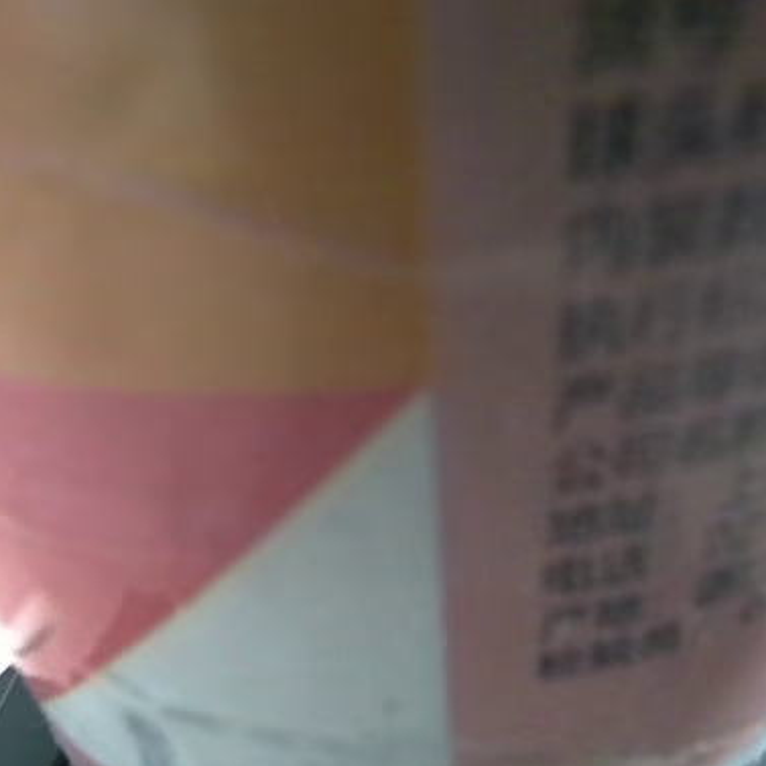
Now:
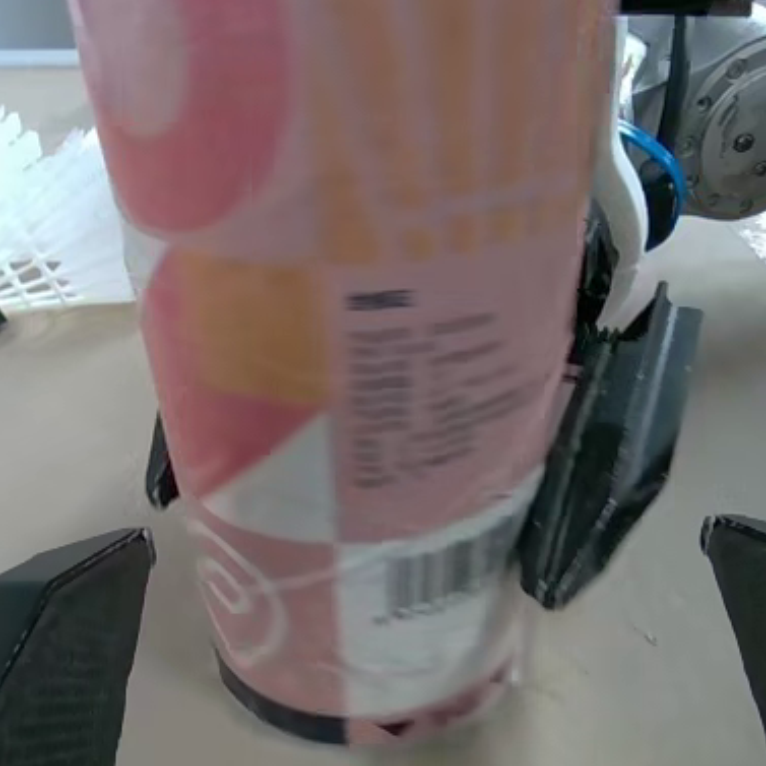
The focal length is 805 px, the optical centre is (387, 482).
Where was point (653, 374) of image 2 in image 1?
moved
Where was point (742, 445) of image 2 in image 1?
out of view
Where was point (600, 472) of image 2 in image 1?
moved
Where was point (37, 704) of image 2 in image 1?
on the gripper
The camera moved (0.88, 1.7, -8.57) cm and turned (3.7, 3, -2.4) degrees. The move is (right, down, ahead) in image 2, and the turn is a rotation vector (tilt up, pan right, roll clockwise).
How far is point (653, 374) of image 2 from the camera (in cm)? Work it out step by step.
Same point in image 1: it moved, so can't triangulate
Depth by eye ≈ 12.6 cm
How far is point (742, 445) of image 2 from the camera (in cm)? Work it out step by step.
Same point in image 1: out of view, so can't triangulate
Depth by eye ≈ 21.3 cm
